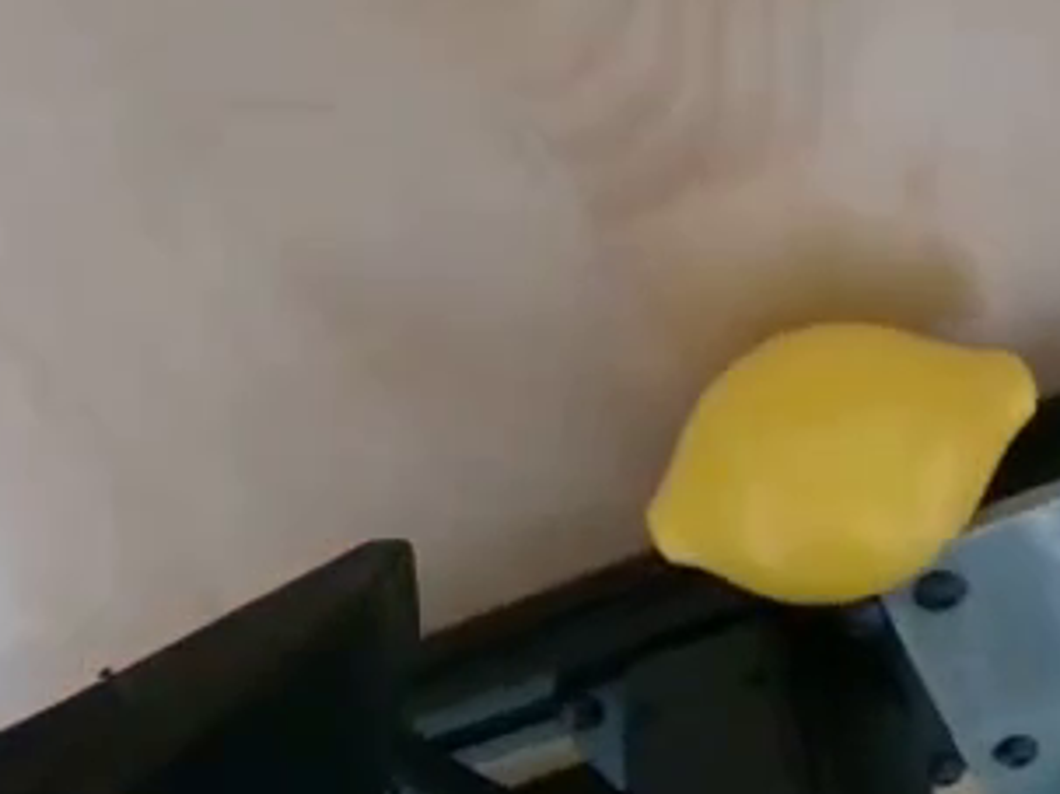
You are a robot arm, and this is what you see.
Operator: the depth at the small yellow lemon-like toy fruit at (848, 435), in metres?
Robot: 0.183 metres
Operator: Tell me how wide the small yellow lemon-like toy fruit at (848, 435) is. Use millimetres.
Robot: 49 millimetres
